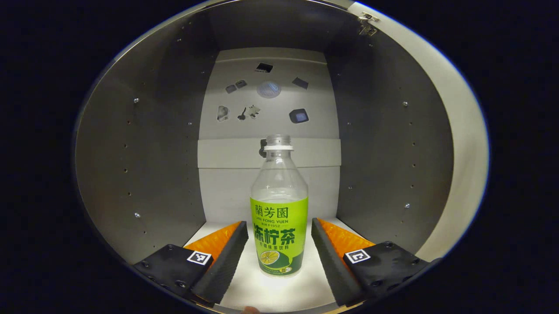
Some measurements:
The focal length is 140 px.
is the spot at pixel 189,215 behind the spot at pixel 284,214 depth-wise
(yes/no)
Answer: Yes.
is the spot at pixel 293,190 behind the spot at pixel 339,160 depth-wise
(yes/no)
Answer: No.
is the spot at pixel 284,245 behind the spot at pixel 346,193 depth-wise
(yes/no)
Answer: No.
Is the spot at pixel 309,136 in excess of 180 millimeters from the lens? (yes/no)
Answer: Yes.
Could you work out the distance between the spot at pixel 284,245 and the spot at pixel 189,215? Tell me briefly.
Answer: I get 232 millimeters.
